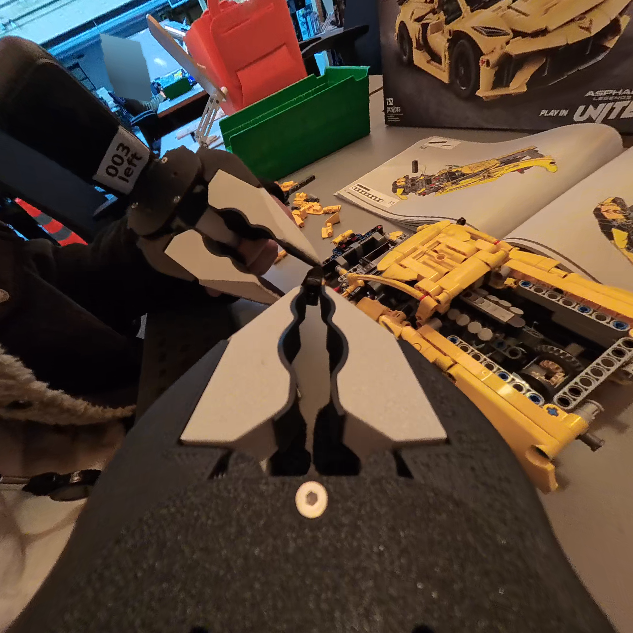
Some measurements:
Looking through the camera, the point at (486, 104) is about 0.38 meters away.
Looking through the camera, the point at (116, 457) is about 0.06 meters away.
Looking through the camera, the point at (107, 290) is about 0.31 meters away.
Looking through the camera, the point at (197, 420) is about 0.07 meters away.
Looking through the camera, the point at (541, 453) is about 0.12 meters away.
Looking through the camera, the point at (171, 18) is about 4.41 meters away.
